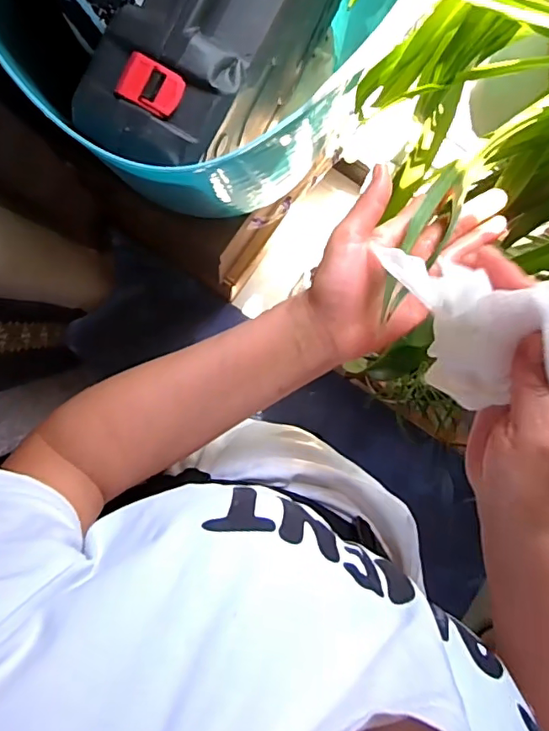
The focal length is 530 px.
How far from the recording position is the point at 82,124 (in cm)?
42.8

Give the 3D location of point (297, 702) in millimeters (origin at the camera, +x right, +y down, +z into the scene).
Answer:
(8, 125, 213)

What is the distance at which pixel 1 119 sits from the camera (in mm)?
558

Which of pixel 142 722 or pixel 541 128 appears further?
pixel 541 128

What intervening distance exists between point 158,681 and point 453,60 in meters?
0.463

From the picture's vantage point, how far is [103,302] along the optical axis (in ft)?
4.013

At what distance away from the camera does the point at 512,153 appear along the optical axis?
0.401 m

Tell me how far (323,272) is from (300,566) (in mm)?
169

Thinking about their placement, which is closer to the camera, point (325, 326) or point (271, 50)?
point (325, 326)

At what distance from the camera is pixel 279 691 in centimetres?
21.3

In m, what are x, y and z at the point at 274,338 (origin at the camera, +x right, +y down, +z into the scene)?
(0.000, -0.019, 0.345)

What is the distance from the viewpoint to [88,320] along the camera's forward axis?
4.140ft

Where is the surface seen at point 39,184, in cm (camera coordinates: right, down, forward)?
(-33.0, -25.5, 70.7)

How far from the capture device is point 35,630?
20.1 cm

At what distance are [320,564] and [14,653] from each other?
0.441 ft

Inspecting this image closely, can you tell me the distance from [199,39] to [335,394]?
40.19 inches

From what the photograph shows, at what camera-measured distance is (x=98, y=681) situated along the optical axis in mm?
191

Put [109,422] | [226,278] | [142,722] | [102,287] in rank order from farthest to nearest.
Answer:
[102,287] → [226,278] → [109,422] → [142,722]

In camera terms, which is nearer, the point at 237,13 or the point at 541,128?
the point at 541,128

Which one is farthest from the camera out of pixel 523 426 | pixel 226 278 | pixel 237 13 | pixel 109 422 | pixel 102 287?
pixel 102 287

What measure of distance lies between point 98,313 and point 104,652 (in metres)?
1.135

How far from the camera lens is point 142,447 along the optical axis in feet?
1.134

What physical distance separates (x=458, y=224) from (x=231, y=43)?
0.261 m
